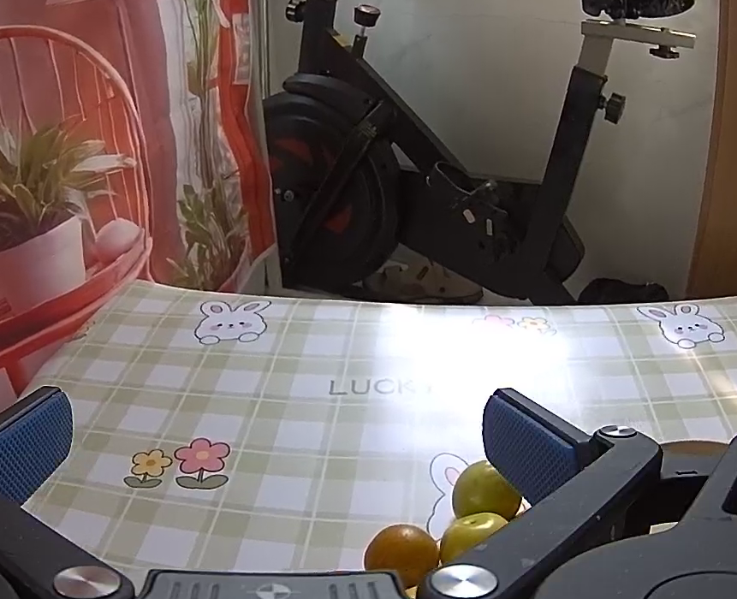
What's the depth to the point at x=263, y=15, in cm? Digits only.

152.0

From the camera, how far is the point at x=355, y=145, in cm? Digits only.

127.2

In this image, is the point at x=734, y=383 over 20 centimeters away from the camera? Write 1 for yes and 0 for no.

1

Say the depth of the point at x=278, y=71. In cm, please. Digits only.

158.9

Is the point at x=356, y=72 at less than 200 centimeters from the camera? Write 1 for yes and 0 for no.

1

